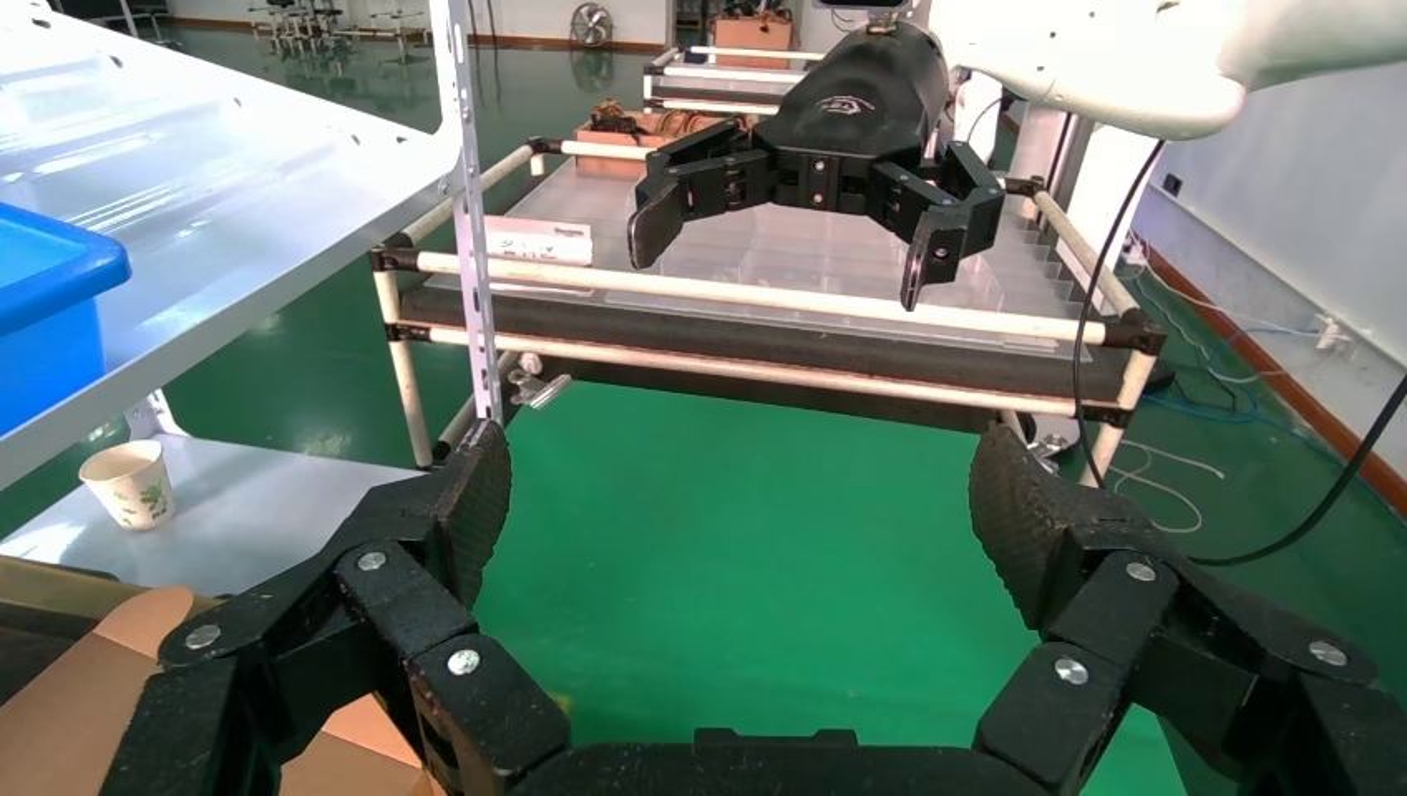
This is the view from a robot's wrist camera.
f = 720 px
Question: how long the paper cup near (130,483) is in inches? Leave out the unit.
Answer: 3.7

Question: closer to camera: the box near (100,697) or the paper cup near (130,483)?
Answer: box

